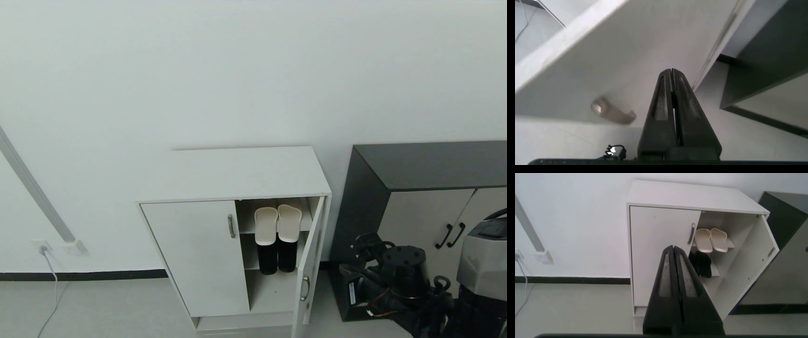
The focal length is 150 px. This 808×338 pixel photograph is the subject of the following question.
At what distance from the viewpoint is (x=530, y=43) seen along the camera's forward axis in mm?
943

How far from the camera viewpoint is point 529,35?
0.880m
